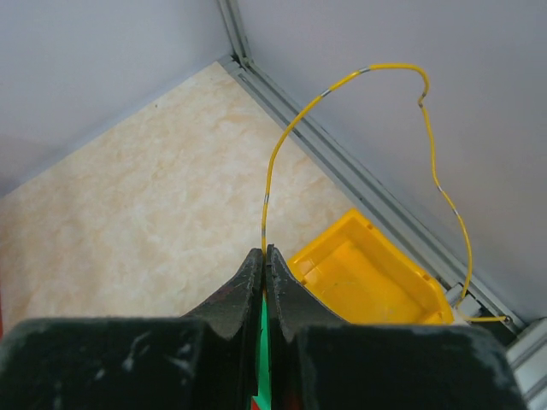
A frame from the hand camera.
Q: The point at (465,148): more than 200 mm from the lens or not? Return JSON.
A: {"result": true}
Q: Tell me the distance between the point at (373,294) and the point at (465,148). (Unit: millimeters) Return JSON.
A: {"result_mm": 222}
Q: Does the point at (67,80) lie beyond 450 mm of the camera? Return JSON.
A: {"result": true}
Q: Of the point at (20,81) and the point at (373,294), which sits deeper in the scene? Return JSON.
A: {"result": "point at (20,81)"}
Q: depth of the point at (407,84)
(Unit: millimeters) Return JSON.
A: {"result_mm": 383}
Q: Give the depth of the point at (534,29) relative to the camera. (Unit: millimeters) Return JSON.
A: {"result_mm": 238}
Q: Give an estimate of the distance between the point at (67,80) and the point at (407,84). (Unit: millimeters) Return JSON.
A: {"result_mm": 578}
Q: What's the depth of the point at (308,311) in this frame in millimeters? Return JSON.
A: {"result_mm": 80}
